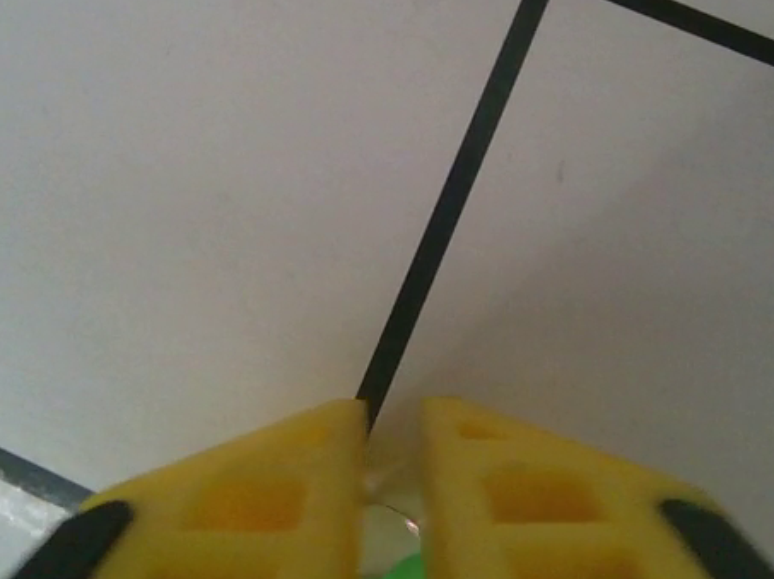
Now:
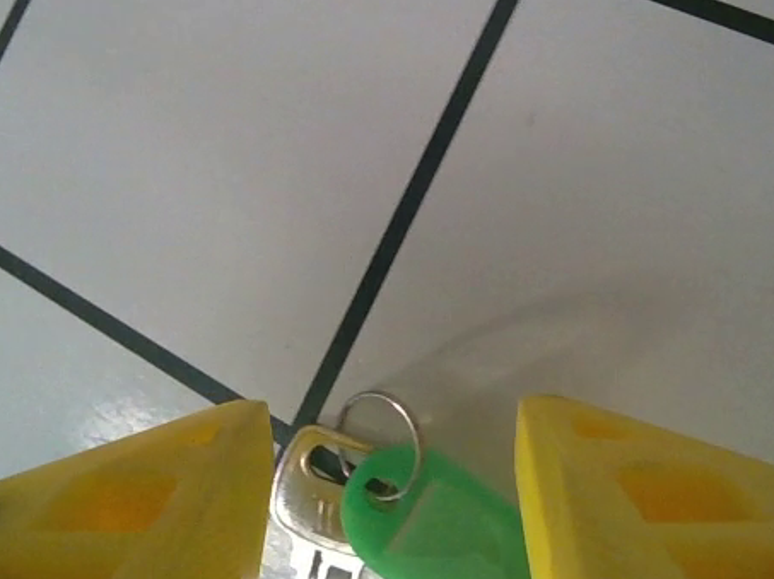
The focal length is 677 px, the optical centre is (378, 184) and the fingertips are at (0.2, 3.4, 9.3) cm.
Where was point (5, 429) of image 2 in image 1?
out of view
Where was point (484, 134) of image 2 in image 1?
[507, 184]
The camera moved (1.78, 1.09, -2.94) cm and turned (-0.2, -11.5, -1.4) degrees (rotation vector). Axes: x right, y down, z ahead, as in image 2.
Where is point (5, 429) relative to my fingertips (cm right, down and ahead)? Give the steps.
In image 1: out of view, so can't triangulate
Depth ≈ 13.7 cm
Right of the camera = (x − centre x) × depth / focal length = (5 − 378) × 13.7 / 677 = -7.5 cm
Down from the camera = (y − centre y) × depth / focal length = (429 − 184) × 13.7 / 677 = 5.0 cm
Offset = (right, down, depth) − fingertips = (-7.5, 5.0, 13.7) − (0.2, 3.4, 9.3) = (-7.7, 1.6, 4.4) cm
Between the fingers? no
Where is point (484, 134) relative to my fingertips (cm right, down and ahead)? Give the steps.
In image 1: (507, 184)
Lens distortion: small
Corrected for the turn = (507, 184) rotated by (0.2, 11.5, 1.4) degrees = (655, 187)
Shift in x = 655 − 484 = 171 px
Pixels from centre = 655 − 378 = 277 px
Depth = (focal length × move right − pixels from centre × move ahead) / shift = (677 × 1.78 − 277 × (-2.94)) / 171 = (1205.06 − (-814.38)) / 171 = 2019.44 / 171 = 11.8 cm
Right of the camera = (x − centre x) × depth / focal length = (484 − 378) × 11.8 / 677 = 1.8 cm
Down from the camera = (y − centre y) × depth / focal length = (134 − 184) × 11.8 / 677 = -0.9 cm
Offset = (right, down, depth) − fingertips = (1.8, -0.9, 11.8) − (0.2, 3.4, 9.3) = (1.6, -4.3, 2.5) cm
Between the fingers? no
